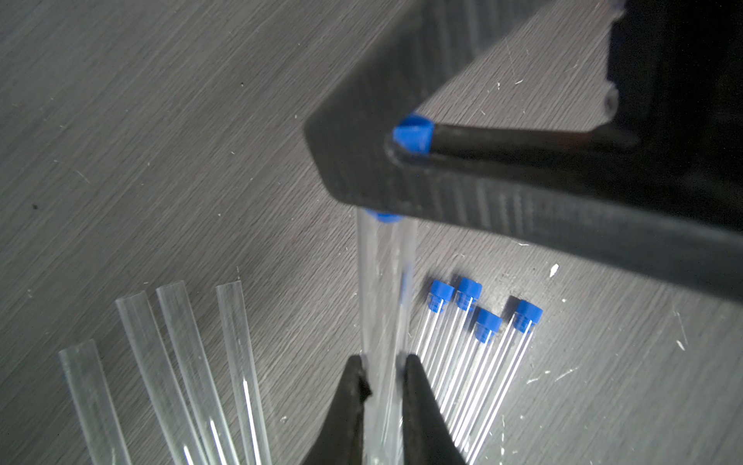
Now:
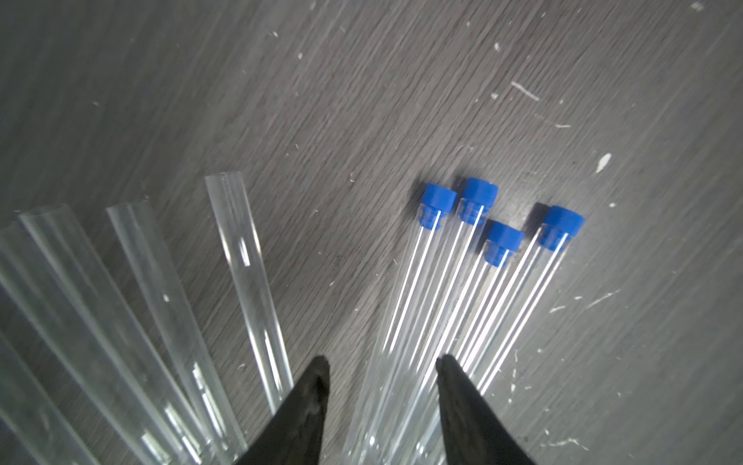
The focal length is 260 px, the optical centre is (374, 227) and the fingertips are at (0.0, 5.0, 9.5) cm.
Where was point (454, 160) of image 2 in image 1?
[452, 263]
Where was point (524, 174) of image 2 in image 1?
[500, 275]
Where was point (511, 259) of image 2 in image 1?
[493, 338]
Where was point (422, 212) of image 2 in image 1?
[430, 299]
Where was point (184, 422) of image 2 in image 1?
out of view
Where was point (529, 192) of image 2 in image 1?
[504, 288]
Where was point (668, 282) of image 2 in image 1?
[613, 363]
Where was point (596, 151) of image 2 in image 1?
[548, 262]
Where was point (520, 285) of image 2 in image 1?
[502, 359]
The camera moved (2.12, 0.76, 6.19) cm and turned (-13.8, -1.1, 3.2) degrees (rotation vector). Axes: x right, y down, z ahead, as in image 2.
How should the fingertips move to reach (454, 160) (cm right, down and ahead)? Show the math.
Match in image 1: (452, 263)
Lens distortion: small, but non-square pixels can throw off triangulation
Depth ≈ 13.5 cm
Right of the camera ≈ 4.2 cm
Down from the camera ≈ -3.2 cm
From the fingertips = (right, down, depth) - fingertips = (4.2, -3.2, 13.5) - (0.0, 5.0, 9.5) = (4.2, -8.2, 4.0) cm
Would the fingertips close on that exact spot? no
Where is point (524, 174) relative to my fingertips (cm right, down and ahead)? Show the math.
Match in image 1: (500, 275)
Lens distortion: small, but non-square pixels can throw off triangulation
Depth ≈ 13.8 cm
Right of the camera ≈ 8.0 cm
Down from the camera ≈ -2.6 cm
From the fingertips = (right, down, depth) - fingertips = (8.0, -2.6, 13.8) - (0.0, 5.0, 9.5) = (8.0, -7.6, 4.3) cm
Would the fingertips close on that exact spot? no
